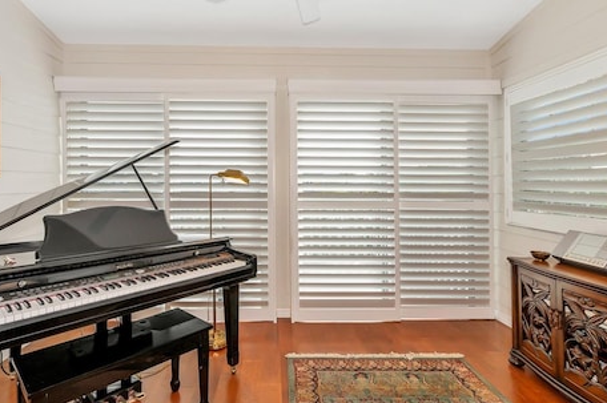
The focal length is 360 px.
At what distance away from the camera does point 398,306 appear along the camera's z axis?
349 centimetres

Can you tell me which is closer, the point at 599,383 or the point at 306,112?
the point at 599,383

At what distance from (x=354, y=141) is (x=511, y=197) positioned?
1.50 metres

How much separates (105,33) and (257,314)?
295 cm

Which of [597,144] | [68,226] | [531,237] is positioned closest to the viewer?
[68,226]

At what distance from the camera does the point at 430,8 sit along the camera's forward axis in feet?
9.56

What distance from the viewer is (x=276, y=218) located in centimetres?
344

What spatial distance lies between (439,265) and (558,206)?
108 cm

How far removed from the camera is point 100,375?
5.20 feet

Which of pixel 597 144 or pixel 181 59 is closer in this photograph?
pixel 597 144

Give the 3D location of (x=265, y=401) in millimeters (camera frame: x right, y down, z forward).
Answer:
(-241, 1197, 2232)

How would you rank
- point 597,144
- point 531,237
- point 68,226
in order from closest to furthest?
point 68,226, point 597,144, point 531,237

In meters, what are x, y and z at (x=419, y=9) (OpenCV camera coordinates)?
(0.96, -1.60, 2.93)

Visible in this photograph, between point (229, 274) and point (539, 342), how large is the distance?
209 cm

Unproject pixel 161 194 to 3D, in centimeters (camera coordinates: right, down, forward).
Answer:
(-133, -7, 322)

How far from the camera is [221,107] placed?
10.5ft

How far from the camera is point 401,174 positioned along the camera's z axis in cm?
342

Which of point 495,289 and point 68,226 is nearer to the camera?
point 68,226

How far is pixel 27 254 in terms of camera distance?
6.25 feet

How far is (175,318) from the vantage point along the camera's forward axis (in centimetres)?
214

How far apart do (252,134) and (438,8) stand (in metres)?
1.90

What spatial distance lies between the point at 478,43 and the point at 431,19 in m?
0.69

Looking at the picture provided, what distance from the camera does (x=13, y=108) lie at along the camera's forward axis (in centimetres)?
257
